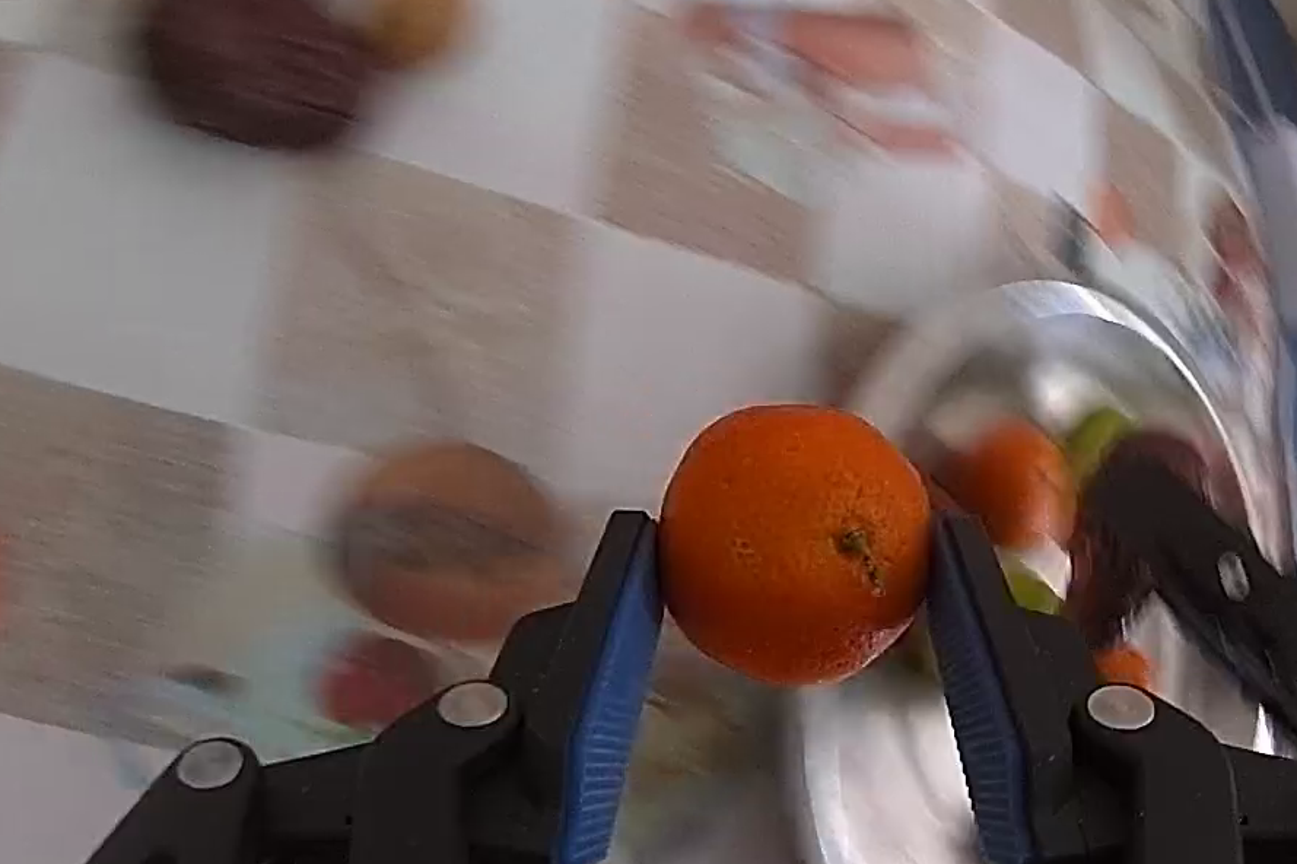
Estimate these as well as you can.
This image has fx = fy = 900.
Is the orange at (797, 520) over 8 cm wide?
A) Yes
B) No
B)
To get to the orange at (797, 520), what vertical direction in the photo does the dark wrinkled fruit at (245, 59) need to move in?
A) down
B) up
A)
Compared to the orange at (797, 520), does the dark wrinkled fruit at (245, 59) lie to the left or the right in this wrist-camera image?
A) right
B) left
B)
